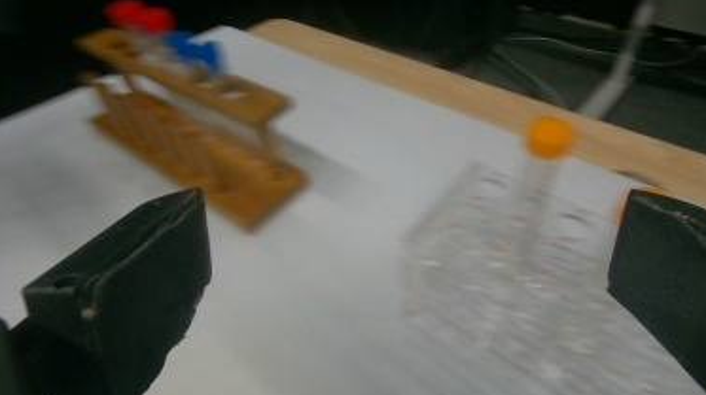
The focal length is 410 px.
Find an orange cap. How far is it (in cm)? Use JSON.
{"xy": [549, 138], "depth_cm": 18.6}
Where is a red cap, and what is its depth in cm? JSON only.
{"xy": [123, 8], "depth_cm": 30.4}
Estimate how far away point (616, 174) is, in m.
0.338
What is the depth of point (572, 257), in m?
0.198
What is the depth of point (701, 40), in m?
1.645
